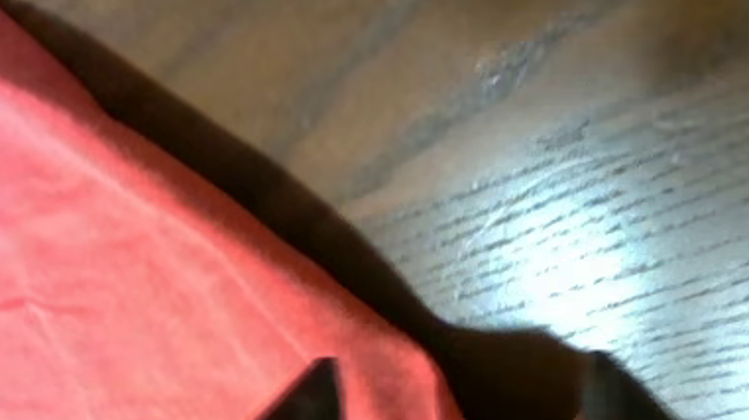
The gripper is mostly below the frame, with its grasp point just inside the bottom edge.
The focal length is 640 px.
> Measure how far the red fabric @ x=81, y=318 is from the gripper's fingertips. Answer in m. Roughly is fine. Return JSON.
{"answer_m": 0.17}
